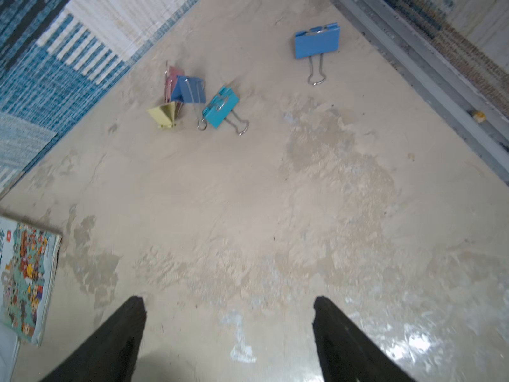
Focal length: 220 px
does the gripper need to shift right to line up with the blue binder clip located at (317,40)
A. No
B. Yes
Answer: B
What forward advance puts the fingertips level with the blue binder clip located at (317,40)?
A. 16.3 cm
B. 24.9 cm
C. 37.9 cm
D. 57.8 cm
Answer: B
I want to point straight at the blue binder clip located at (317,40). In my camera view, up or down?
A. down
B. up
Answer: B
